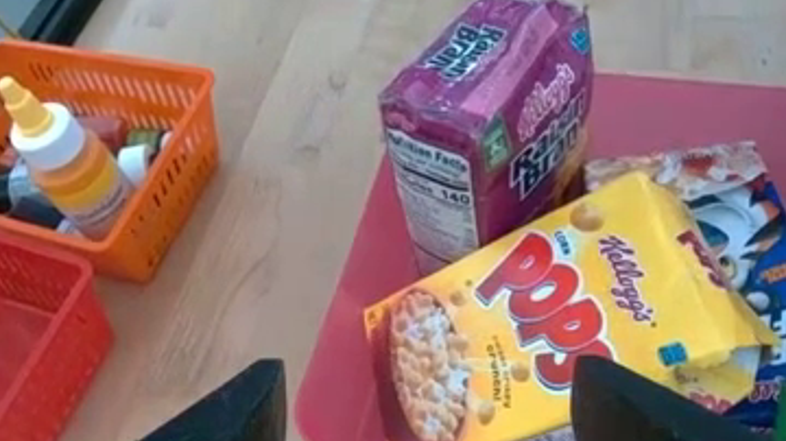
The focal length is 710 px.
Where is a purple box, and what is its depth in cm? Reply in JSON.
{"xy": [487, 105], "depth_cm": 22.5}
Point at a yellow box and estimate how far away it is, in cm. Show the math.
Position in the image: (599, 282)
Edges: (387, 439), (718, 269)
Size in the image = √((718 − 387)² + (439 − 269)²) = 372 px
Actual size ≈ 12.5 cm
Depth = focal length × actual size / size in the image = 710 × 12.5 / 372 = 23.9 cm
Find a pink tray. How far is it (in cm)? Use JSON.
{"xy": [651, 112], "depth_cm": 30.6}
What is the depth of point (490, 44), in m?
0.242
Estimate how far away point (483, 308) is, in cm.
25.3
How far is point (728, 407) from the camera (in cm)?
22.0
